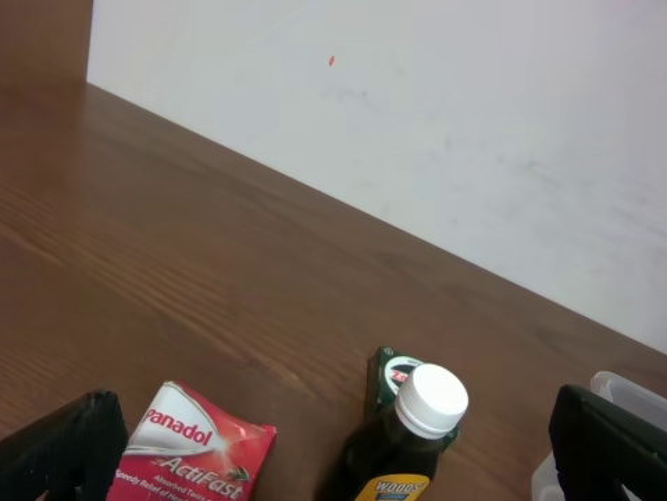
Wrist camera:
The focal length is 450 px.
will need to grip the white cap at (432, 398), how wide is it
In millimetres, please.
30 mm, roughly.
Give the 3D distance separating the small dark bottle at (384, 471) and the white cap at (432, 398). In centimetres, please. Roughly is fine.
My estimate is 5 cm.
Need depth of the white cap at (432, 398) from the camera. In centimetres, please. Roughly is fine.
I'd say 20 cm.
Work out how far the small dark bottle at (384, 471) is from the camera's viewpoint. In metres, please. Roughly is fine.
The camera is 0.22 m from the small dark bottle at (384, 471).
